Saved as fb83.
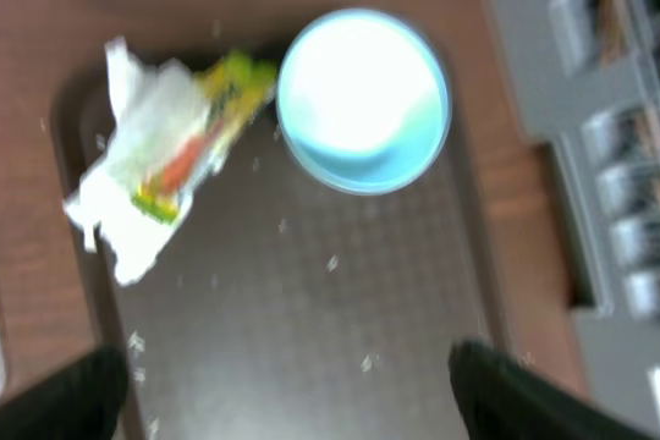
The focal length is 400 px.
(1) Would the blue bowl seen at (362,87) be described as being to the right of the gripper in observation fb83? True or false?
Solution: True.
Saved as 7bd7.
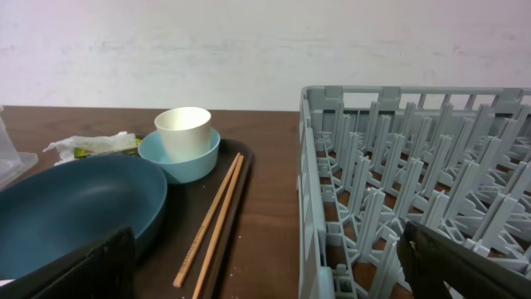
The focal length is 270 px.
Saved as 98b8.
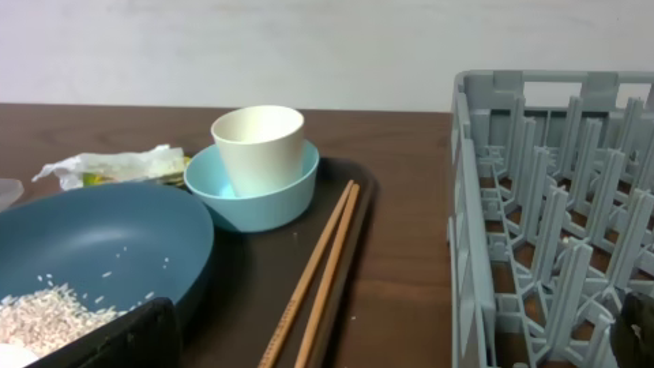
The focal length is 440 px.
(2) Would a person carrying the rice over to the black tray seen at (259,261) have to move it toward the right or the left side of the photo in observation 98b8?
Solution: Right.
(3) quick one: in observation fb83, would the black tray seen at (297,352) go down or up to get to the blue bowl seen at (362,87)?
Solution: Up.
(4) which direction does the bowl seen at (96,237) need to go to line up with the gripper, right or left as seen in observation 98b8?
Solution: Right.
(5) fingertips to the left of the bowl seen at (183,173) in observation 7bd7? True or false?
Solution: False.
